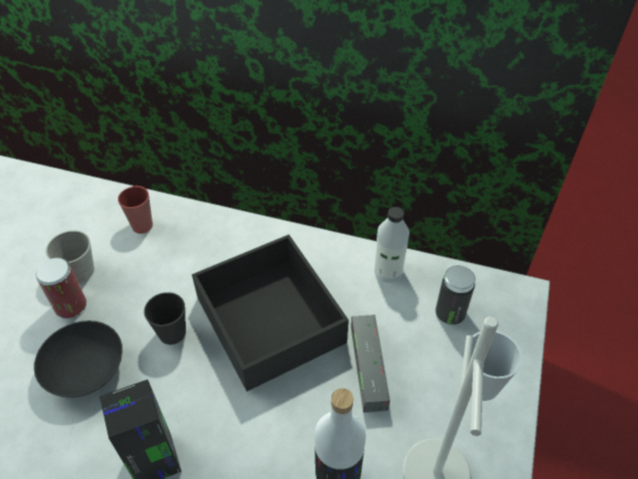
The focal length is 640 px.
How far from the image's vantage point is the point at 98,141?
6.401 ft

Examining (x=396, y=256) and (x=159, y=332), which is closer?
(x=159, y=332)

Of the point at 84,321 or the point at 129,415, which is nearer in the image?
the point at 129,415

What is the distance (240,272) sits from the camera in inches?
52.50

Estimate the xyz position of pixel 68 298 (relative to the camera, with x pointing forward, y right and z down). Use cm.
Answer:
(125.5, -49.4, 11.7)

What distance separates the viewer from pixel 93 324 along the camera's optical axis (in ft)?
4.09

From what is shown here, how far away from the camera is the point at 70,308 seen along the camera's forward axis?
4.183 feet

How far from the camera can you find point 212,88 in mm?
1659

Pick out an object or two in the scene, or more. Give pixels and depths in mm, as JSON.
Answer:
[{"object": "bottle", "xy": [391, 247], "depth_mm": 1271}, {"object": "cup", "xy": [166, 314], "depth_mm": 1272}, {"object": "box", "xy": [140, 431], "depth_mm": 943}, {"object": "jar", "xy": [455, 295], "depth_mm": 1210}]

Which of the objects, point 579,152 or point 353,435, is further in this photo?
point 579,152

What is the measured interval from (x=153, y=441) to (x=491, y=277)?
76.7cm

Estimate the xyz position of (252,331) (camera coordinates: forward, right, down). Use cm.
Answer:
(127.6, -13.4, 18.3)

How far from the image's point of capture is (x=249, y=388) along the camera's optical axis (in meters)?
1.19

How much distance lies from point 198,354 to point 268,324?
149 millimetres

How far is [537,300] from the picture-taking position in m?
1.33

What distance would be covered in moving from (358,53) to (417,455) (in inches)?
34.26

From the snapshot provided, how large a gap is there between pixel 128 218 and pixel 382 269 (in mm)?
567

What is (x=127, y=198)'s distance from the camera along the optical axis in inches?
55.99
